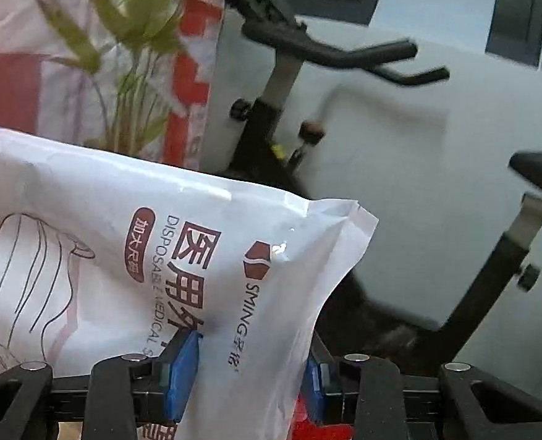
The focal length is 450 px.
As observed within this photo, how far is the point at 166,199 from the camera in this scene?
0.14 m

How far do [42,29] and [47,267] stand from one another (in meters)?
0.53

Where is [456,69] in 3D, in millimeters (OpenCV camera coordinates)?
(464, -373, 1042)

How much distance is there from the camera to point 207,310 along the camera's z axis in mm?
131

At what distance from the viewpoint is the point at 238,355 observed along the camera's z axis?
12.7 cm

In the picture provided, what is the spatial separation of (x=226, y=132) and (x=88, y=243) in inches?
37.36

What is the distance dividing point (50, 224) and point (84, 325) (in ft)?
0.14

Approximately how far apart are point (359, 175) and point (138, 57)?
0.68 metres

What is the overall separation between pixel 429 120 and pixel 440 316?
506 millimetres

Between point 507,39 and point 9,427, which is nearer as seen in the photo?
point 9,427

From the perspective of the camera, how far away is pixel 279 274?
0.401 ft

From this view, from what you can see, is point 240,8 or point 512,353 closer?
point 240,8

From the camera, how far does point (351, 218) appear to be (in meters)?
0.12

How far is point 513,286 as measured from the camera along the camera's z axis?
1051mm

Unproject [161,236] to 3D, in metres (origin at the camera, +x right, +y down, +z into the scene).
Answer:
(-0.033, 0.005, 0.136)

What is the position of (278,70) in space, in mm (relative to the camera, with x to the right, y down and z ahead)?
(18, -320, 952)

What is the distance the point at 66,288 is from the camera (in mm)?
158

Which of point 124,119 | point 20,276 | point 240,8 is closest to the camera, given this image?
point 20,276

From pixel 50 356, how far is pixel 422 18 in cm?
129.0

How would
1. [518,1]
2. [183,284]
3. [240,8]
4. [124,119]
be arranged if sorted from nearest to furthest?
[183,284]
[124,119]
[240,8]
[518,1]

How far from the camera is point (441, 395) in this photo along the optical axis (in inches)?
3.35

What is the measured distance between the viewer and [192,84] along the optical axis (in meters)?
0.86

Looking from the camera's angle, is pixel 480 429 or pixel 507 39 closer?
pixel 480 429
